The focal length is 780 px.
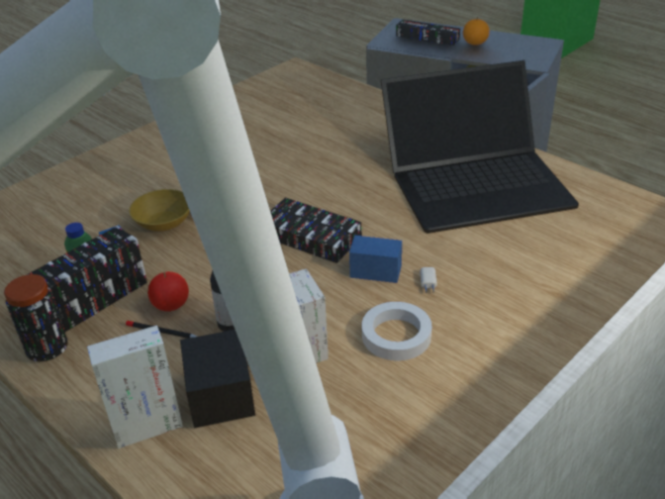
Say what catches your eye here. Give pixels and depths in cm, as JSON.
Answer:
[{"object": "pen", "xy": [161, 330], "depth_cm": 126.3}, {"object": "box", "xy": [217, 378], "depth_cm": 108.0}, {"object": "jar", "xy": [36, 318], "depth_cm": 116.7}]

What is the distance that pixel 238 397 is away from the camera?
109.3cm

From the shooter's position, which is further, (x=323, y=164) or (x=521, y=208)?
(x=323, y=164)

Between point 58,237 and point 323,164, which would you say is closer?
point 58,237

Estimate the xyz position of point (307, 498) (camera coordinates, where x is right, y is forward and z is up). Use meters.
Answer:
(-0.028, 0.868, -0.278)

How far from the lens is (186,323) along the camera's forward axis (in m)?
1.286

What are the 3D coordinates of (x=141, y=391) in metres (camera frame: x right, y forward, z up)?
(-0.257, 1.042, -0.191)

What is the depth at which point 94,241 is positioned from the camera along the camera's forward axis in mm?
1310

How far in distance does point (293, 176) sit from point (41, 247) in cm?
51.9

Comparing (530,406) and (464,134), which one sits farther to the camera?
(464,134)

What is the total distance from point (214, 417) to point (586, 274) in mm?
684

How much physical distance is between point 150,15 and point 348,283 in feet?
2.873

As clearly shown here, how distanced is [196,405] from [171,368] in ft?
0.460

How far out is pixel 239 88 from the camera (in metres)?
1.971

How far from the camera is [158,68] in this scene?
1.769 feet

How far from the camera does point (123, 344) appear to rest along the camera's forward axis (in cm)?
101.1

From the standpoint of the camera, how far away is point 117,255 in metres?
1.294

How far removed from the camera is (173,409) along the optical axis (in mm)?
1086
